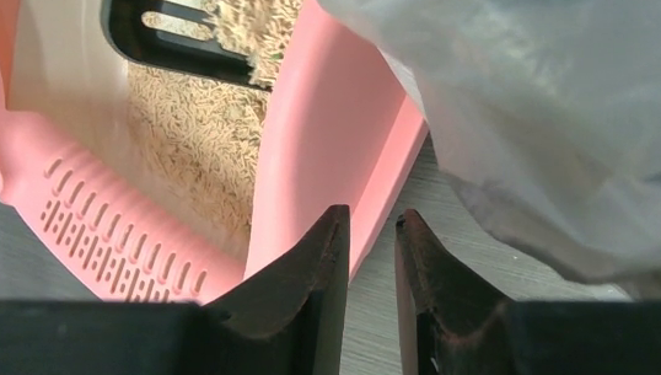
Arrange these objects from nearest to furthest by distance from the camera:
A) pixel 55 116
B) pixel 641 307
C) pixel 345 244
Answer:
pixel 641 307
pixel 345 244
pixel 55 116

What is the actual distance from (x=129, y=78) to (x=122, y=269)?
0.16 m

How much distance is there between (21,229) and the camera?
0.55m

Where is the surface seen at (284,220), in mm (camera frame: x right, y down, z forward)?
(-18, 13, 222)

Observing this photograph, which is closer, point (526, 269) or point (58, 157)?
point (526, 269)

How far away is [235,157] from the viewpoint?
37.6 cm

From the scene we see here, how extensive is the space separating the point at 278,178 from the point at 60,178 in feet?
0.70

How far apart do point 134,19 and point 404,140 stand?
0.481ft

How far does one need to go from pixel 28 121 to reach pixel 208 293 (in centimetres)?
17.2

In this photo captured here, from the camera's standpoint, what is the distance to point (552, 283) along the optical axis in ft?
0.98

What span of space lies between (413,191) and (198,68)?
0.477ft

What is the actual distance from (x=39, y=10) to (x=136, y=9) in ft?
0.45

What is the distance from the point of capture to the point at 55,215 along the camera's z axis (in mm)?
359

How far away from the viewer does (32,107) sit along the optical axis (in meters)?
0.37

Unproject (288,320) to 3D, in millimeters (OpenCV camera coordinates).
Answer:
(-5, 17, 71)

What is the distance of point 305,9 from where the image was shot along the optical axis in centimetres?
17.8

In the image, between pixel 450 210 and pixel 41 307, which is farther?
pixel 450 210

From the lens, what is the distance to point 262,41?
0.28m

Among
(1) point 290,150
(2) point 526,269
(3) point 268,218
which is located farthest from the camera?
(2) point 526,269

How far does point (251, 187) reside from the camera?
0.38m

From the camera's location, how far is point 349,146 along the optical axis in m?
0.22

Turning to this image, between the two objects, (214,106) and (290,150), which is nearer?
(290,150)

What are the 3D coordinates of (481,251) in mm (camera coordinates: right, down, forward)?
(91, 38, 317)
